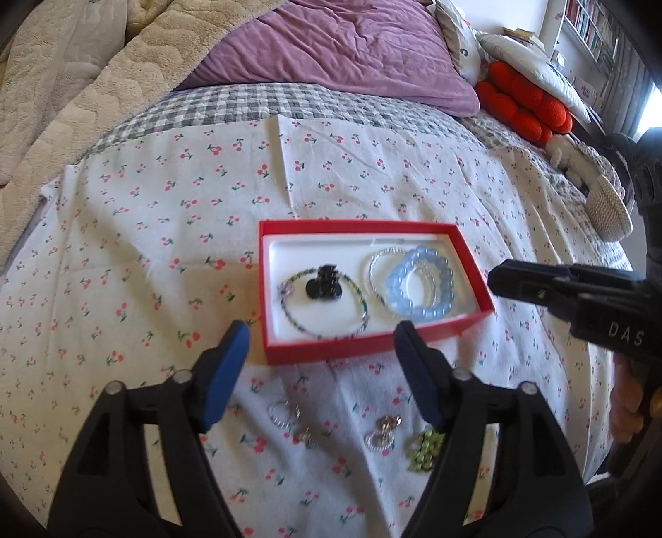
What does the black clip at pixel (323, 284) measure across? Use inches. 1.0
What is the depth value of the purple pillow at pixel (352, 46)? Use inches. 16.2
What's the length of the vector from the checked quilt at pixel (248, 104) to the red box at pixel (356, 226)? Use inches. 10.5
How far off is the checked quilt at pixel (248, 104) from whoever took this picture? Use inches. 12.3
